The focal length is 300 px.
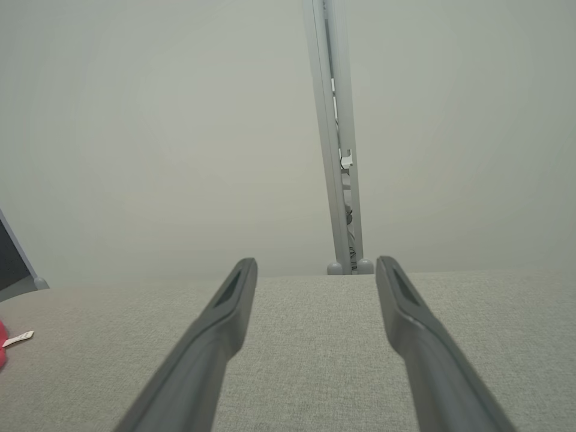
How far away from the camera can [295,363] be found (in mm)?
253

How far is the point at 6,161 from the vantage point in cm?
84.5

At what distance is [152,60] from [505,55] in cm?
68.8

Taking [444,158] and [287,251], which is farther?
[287,251]

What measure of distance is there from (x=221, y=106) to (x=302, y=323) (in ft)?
1.69

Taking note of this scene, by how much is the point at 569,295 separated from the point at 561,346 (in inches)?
3.93

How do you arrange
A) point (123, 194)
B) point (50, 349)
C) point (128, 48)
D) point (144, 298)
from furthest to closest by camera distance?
point (123, 194), point (128, 48), point (144, 298), point (50, 349)

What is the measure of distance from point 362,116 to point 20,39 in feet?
2.60

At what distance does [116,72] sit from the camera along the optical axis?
0.69 metres

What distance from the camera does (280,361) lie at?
260mm

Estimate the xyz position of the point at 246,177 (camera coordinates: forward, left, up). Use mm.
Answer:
(694, 93, 86)

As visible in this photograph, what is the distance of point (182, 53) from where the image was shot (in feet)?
2.10

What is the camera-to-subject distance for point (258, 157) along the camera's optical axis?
67.3 cm

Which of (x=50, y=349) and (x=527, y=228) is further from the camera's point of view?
(x=527, y=228)

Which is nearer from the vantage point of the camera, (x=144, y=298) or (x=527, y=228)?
(x=144, y=298)

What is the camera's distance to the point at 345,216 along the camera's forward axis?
2.237ft

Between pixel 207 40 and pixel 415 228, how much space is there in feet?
1.92

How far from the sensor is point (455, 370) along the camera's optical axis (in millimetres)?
59

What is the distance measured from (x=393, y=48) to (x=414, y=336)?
2.002 ft

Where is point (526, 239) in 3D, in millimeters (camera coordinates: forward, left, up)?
(577, -509, -49)

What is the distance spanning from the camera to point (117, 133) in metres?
0.74

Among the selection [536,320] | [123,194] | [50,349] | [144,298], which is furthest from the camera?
[123,194]

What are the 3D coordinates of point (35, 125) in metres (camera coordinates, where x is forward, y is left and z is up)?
(0.782, 0.628, 0.224)
